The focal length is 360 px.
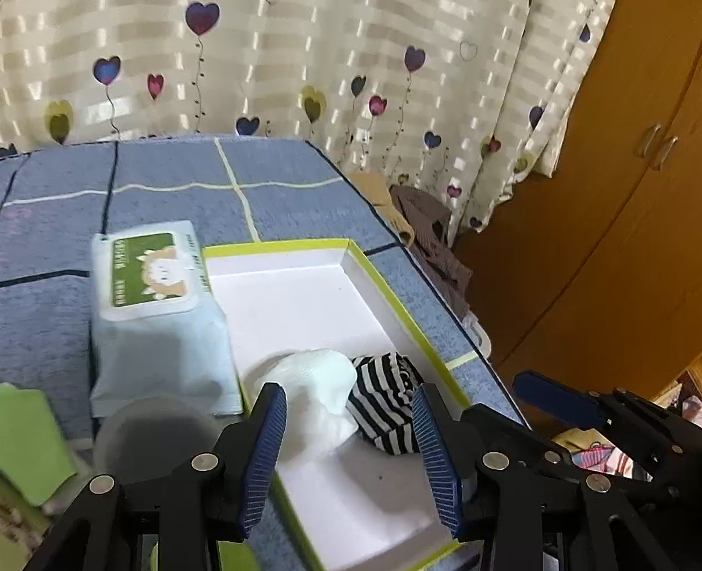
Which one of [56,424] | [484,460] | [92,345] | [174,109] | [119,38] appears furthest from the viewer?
[174,109]

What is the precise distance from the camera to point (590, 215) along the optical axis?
0.77m

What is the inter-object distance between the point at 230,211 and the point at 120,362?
0.852 ft

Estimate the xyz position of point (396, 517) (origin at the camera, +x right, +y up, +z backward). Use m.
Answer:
(0.031, -0.154, -0.202)

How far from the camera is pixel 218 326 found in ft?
0.67

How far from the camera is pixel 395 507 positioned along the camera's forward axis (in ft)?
0.68

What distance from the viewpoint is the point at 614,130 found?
0.66m

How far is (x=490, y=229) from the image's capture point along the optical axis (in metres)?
1.04

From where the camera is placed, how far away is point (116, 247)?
0.22 meters

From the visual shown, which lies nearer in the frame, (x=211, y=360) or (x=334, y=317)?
(x=211, y=360)

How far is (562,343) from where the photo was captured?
88.9 centimetres

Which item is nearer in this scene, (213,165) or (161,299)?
(161,299)

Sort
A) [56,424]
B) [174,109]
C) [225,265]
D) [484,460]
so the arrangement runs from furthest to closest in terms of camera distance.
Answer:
[174,109], [225,265], [56,424], [484,460]

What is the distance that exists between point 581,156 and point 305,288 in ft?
2.81

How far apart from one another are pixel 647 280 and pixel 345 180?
76.2 cm

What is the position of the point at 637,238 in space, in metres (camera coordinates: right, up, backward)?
(0.704, 0.126, -0.667)

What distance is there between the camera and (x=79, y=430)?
17.1 centimetres

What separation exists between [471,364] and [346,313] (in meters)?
0.13

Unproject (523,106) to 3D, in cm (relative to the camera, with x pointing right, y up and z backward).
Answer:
(43.0, 45.1, -74.1)

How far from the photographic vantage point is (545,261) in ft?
2.96

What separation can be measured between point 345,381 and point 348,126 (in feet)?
2.03

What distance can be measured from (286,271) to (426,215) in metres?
0.69

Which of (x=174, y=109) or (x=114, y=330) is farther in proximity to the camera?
(x=174, y=109)
